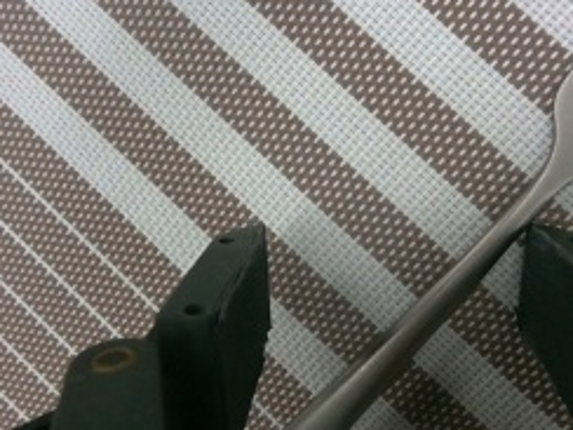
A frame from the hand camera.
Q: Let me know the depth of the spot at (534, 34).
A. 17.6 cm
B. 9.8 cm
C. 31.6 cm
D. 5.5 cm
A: B
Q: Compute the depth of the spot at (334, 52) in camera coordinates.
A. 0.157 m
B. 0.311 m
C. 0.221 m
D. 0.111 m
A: D
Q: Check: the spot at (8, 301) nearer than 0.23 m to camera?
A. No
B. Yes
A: B
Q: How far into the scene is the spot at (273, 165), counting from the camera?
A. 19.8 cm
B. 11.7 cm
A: B
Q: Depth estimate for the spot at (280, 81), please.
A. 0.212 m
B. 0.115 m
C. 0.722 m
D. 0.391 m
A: B
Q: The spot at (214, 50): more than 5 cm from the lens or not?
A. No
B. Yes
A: B
